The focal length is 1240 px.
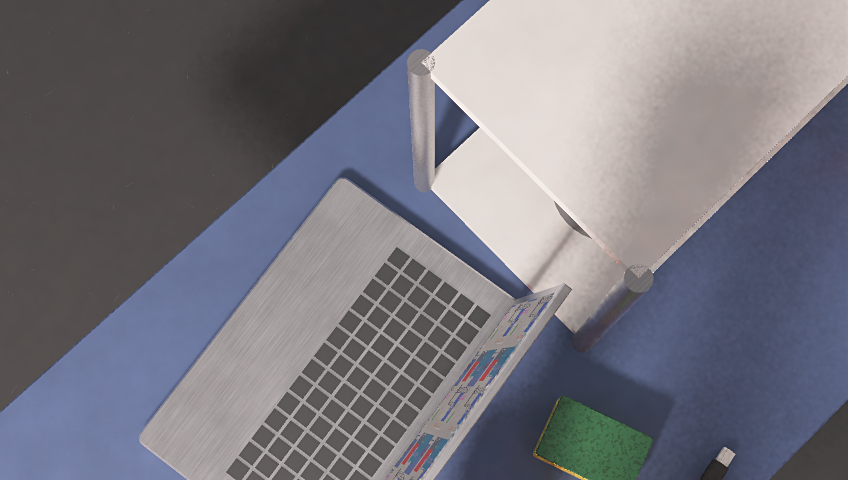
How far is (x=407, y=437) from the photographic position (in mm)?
1147

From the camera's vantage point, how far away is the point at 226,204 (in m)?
1.862

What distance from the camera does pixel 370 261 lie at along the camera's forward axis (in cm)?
118.3

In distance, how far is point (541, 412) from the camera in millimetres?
1163

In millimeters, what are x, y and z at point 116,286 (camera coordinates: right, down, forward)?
(-455, 69, 1837)

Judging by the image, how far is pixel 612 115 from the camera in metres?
0.877

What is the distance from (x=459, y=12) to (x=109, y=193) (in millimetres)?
816

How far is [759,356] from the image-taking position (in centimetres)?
117.3

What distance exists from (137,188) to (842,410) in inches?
42.81

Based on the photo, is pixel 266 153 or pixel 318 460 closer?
pixel 318 460

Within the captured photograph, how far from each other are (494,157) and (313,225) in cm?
18.7

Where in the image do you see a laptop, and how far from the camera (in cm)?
(349,357), 116.4 cm

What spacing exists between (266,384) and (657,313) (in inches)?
14.80

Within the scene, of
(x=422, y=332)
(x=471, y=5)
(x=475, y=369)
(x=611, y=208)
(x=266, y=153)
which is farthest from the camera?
(x=266, y=153)

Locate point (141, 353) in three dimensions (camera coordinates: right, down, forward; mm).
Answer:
(-268, 108, 1178)

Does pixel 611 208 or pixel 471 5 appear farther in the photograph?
pixel 471 5

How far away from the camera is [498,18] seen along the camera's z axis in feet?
2.931

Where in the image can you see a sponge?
(591, 443)

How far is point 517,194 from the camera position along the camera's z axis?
119.5 cm
